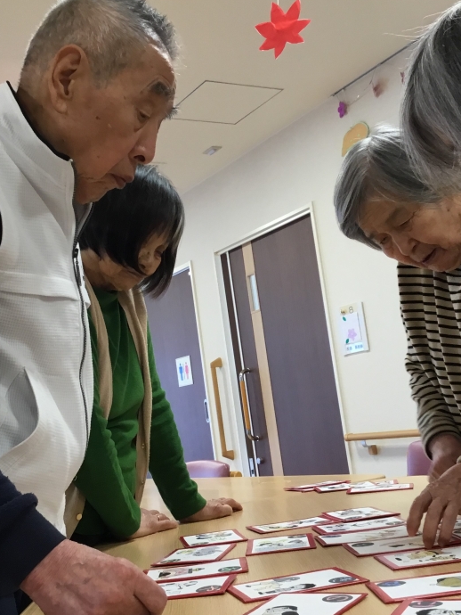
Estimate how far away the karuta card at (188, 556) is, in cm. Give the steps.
Edge pixels: (152, 565), (234, 543)
Physical span ≈ 14.1 cm
Span in the image = √((234 - 152)² + (565 - 543)²) = 85 px
Focal length ≈ 730 px
Distance = focal length × physical span / span in the image = 730 × 14.1 / 85 = 121.1 cm
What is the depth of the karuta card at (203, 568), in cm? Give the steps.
Edge pixels: (148, 576), (247, 564)
Physical span ≈ 14.8 cm
Span in the image = √((247 - 148)² + (576 - 564)²) = 100 px
Distance = focal length × physical span / span in the image = 730 × 14.8 / 100 = 108.0 cm
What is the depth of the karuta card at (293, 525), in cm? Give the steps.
Edge pixels: (250, 530), (328, 519)
Physical span ≈ 14.9 cm
Span in the image = √((328 - 250)² + (530 - 519)²) = 79 px
Distance = focal length × physical span / span in the image = 730 × 14.9 / 79 = 137.7 cm
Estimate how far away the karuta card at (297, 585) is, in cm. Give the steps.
Edge pixels: (232, 595), (355, 574)
Physical span ≈ 15.5 cm
Span in the image = √((355 - 232)² + (595 - 574)²) = 125 px
Distance = focal length × physical span / span in the image = 730 × 15.5 / 125 = 90.5 cm
